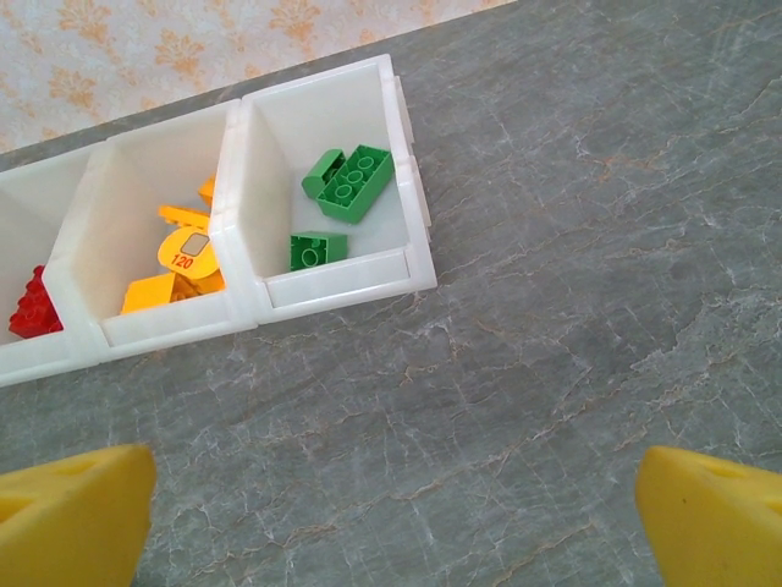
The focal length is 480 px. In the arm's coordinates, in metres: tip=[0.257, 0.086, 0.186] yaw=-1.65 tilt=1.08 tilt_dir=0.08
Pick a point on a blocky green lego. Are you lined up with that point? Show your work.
Blocky green lego: pixel (313, 250)
Where the gripper would land, going straight down: (496, 558)
Error right in the picture ≈ -0.102 m
Error up in the picture ≈ 0.190 m
Picture right, in the arm's axes = (cos(yaw), sin(yaw)) = (cos(-1.65), sin(-1.65)) = (-0.079, -0.997)
Picture up, in the arm's axes = (-sin(yaw), cos(yaw)) = (0.997, -0.079)
Move = error right × picture right + error up × picture up = -0.102 × (-0.079, -0.997) + 0.190 × (0.997, -0.079) = (0.197, 0.087) m
Goal = tip + move = (0.257, 0.086) + (0.197, 0.087) = (0.454, 0.173) m
Length of the move = √(0.197² + 0.087²) = 0.215 m
Lined up (within 0.02 m)? 0.215 ≥ 0.02, so no
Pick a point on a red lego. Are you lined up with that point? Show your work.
Red lego: pixel (37, 318)
Where the gripper would land, going straight down: (496, 558)
Error right in the picture ≈ -0.336 m
Error up in the picture ≈ 0.169 m
Picture right, in the arm's axes = (cos(yaw), sin(yaw)) = (cos(-1.65), sin(-1.65)) = (-0.079, -0.997)
Picture up, in the arm's axes = (-sin(yaw), cos(yaw)) = (0.997, -0.079)
Move = error right × picture right + error up × picture up = -0.336 × (-0.079, -0.997) + 0.169 × (0.997, -0.079) = (0.195, 0.322) m
Goal = tip + move = (0.257, 0.086) + (0.195, 0.322) = (0.452, 0.408) m
Length of the move = √(0.195² + 0.322²) = 0.376 m
Lined up (within 0.02 m)? 0.376 ≥ 0.02, so no
